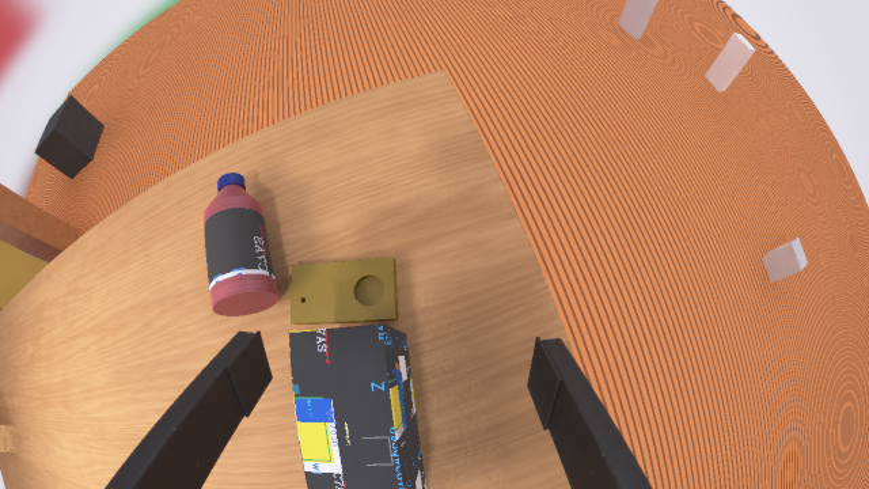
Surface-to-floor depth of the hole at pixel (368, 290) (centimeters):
0.7 cm
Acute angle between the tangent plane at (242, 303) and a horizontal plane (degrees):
90 degrees
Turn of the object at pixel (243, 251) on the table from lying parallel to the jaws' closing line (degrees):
68 degrees
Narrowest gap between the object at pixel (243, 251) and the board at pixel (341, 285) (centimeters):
1.0 cm
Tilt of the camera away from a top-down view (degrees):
20 degrees
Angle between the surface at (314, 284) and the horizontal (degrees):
0 degrees
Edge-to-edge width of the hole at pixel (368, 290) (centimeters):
2.6 cm
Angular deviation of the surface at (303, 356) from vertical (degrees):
90 degrees
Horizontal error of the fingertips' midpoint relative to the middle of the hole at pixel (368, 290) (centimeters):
7.2 cm
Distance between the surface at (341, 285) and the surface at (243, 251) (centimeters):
8.6 cm
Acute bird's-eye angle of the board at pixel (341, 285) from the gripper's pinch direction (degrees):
4 degrees
